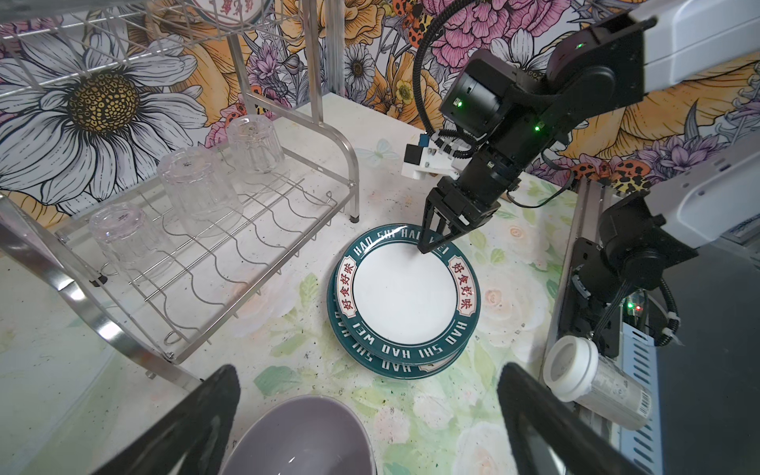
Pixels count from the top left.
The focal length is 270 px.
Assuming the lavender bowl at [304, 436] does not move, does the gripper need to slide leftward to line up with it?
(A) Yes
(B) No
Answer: A
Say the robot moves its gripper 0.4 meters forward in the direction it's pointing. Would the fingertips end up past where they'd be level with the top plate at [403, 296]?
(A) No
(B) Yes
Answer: B
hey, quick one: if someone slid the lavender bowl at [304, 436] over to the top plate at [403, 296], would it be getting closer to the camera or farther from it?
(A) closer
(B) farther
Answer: B
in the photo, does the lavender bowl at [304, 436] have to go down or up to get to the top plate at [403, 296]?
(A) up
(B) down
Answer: A
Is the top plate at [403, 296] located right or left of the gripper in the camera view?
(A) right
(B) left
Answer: A
